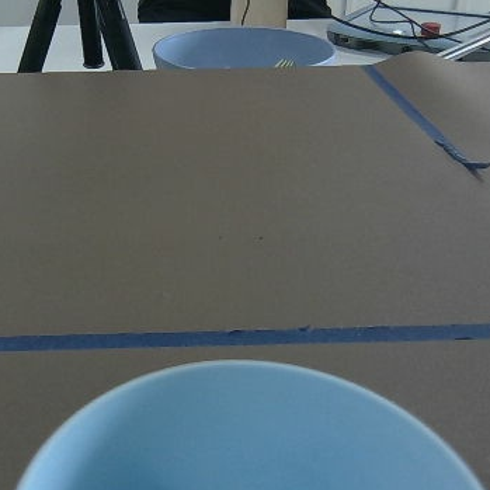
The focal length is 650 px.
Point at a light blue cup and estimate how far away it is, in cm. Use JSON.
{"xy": [284, 466], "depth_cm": 17.0}
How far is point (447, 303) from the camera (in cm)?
29.6
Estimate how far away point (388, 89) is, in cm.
56.0
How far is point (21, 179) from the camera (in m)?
0.417
